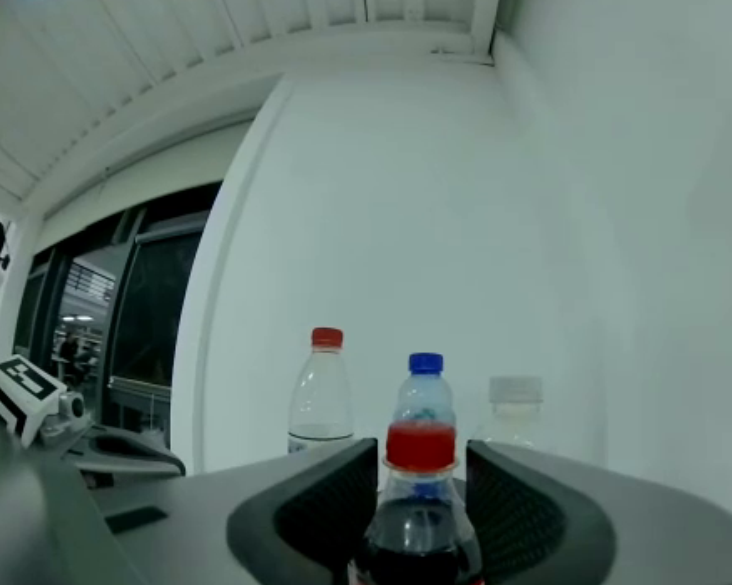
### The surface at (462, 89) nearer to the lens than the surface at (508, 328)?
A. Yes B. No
B.

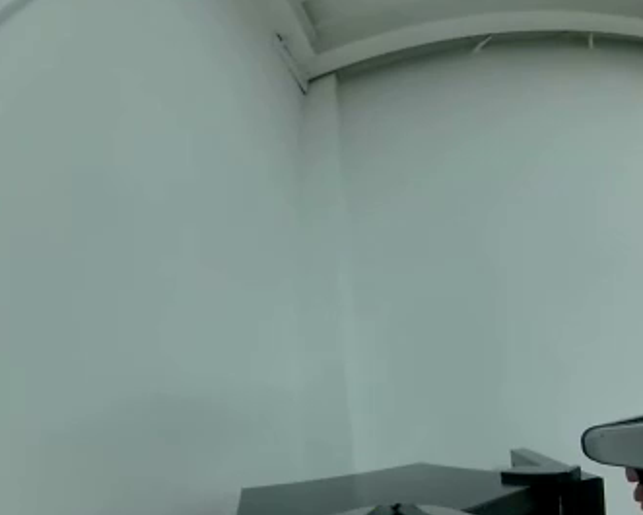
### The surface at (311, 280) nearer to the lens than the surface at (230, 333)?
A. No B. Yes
A.

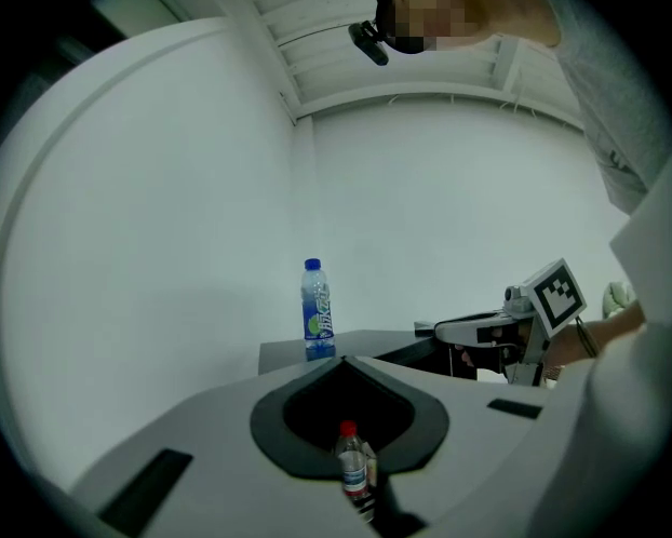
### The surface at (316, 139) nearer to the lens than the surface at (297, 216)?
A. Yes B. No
B.

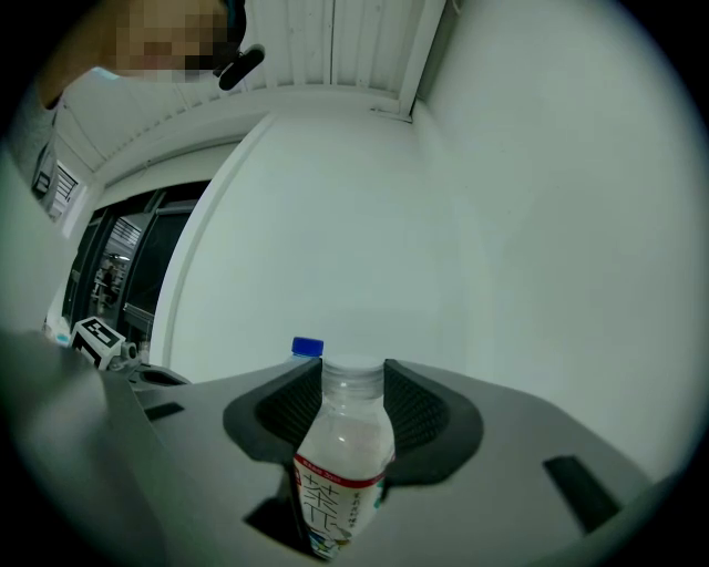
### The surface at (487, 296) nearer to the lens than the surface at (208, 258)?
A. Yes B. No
A.

